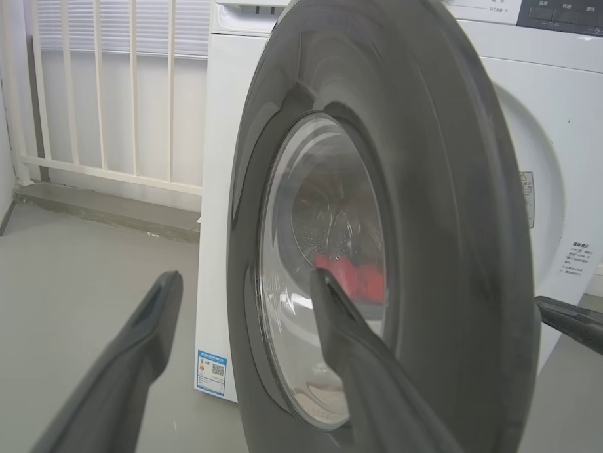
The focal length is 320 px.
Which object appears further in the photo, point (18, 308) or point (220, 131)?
point (18, 308)

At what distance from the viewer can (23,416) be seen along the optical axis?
0.543 meters

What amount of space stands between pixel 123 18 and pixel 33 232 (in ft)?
3.096

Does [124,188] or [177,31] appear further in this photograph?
[124,188]

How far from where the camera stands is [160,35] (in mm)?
1064

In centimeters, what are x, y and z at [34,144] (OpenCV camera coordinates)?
(-122.4, -37.7, 129.0)

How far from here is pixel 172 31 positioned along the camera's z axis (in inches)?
40.91

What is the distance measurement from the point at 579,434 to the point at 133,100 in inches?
64.06

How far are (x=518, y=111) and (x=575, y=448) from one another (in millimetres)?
751

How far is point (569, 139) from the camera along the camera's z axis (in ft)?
1.370

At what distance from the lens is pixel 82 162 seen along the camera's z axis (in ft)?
4.298

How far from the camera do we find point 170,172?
1.266m

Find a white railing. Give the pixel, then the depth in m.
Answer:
(98, 92), 1.154 m

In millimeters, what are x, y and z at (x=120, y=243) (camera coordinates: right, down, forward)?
(-735, 72, 1220)

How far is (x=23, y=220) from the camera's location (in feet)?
4.194

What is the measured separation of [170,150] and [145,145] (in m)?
0.121

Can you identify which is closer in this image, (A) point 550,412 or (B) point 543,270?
(B) point 543,270

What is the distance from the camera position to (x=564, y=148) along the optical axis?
1.384ft
